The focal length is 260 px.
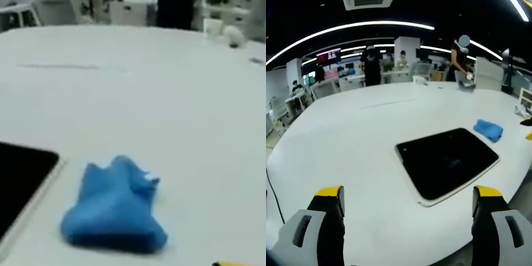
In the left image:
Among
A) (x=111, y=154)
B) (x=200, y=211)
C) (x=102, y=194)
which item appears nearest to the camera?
(x=102, y=194)

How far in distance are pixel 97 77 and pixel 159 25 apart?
7.015ft

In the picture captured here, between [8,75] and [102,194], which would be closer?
[102,194]

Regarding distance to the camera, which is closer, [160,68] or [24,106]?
[24,106]

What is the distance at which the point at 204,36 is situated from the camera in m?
0.999

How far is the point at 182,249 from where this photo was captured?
20.7cm

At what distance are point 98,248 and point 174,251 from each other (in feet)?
0.213

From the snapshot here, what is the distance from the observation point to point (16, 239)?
0.655 ft

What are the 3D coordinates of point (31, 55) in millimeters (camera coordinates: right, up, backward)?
(-290, 236, -713)

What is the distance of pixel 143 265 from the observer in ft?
0.632

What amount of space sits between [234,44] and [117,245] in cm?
91.9

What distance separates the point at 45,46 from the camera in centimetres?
80.7

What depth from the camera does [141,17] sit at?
262.4cm

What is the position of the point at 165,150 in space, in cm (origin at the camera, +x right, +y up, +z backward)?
(4.2, -2.2, -32.7)

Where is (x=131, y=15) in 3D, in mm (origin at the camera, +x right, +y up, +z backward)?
(34, 1264, -2651)

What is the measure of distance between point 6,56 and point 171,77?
510 mm

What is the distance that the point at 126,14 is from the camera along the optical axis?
2.672 meters

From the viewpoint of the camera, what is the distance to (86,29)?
3.485 feet

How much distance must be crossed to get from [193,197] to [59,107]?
0.263 meters

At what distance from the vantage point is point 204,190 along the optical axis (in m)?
0.270

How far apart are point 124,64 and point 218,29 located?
0.489 m

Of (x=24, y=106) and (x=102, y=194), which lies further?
(x=24, y=106)

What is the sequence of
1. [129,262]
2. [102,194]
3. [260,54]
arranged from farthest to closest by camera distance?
[260,54], [102,194], [129,262]
